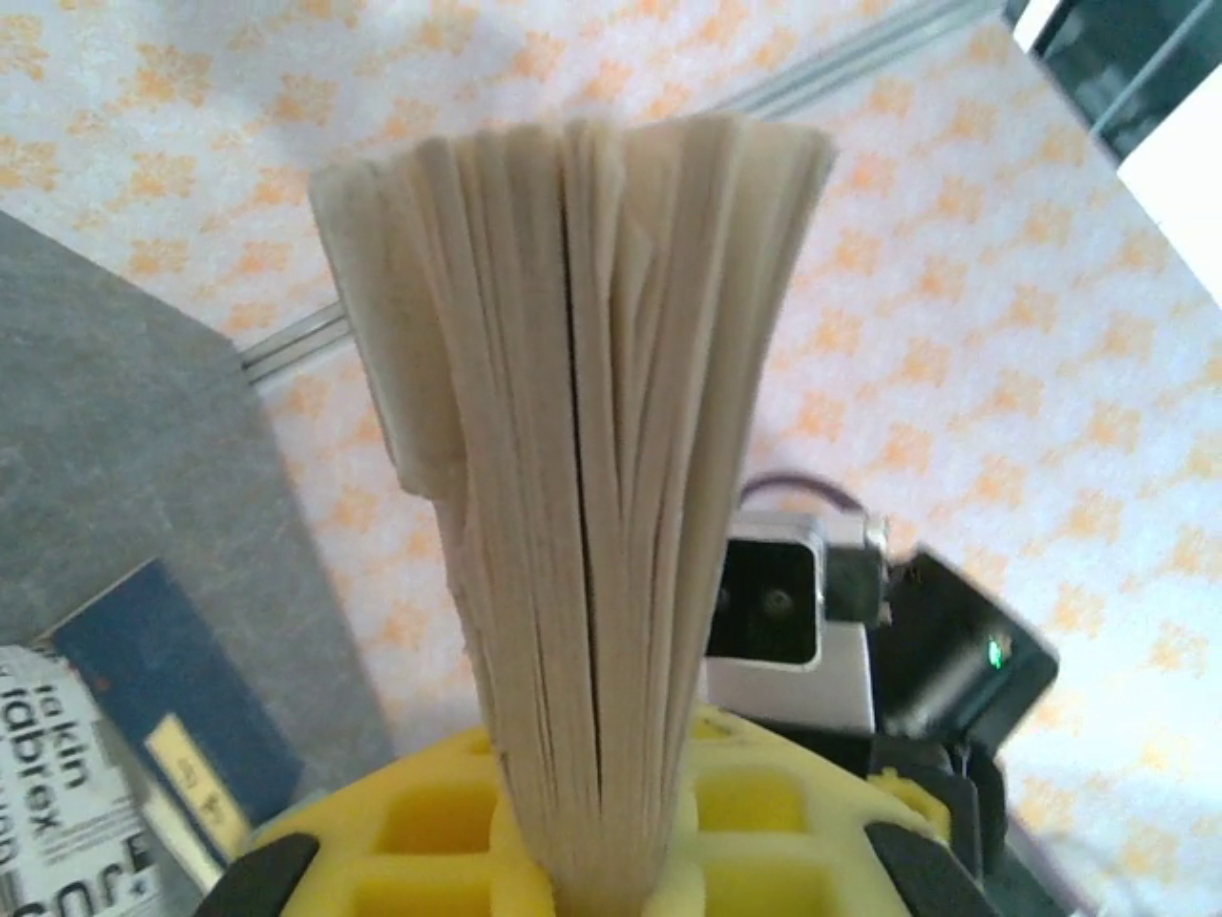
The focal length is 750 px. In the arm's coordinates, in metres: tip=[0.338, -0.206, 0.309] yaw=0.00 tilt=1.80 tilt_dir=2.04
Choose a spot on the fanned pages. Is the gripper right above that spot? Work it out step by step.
Fanned pages: pixel (594, 440)
Going straight down, the gripper lands: left of the picture
Error right in the picture ≈ -0.030 m (measured parallel to the ground, though from here the point appears right of the landing spot)
Error up in the picture ≈ -0.043 m
Picture right, in the arm's axes = (cos(yaw), sin(yaw)) = (cos(0.00), sin(0.00)) = (1.000, 0.000)
Picture up, in the arm's axes = (-sin(yaw), cos(yaw)) = (0.000, 1.000)
Move = error right · picture right + error up · picture up = -0.030 · (1.000, 0.000) + (-0.043) · (0.000, 1.000) = (-0.030, -0.043) m
Goal = tip + move = (0.338, -0.206) + (-0.030, -0.043) = (0.308, -0.249) m
Distance to move = √((-0.030)² + (-0.043)²) = 0.052 m
Lined up (within 0.02 m)? 0.052 ≥ 0.02, so no
